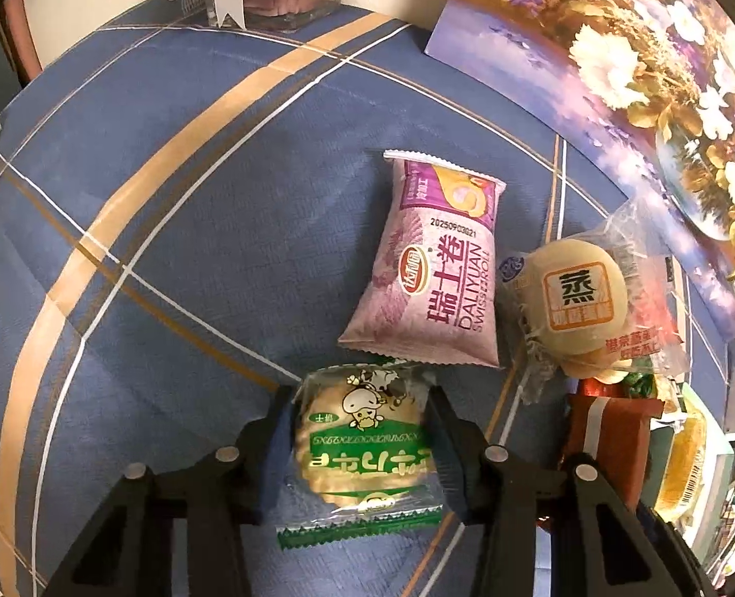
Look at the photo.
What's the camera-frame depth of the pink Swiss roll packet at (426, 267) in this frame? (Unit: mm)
115 mm
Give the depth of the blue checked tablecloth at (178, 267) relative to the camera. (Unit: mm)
127 mm
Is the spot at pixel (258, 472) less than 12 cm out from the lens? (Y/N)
Y
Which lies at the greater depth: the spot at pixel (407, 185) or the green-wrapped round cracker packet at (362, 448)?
the spot at pixel (407, 185)
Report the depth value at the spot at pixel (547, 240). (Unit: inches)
7.1 in
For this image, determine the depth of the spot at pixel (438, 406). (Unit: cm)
10.0 cm
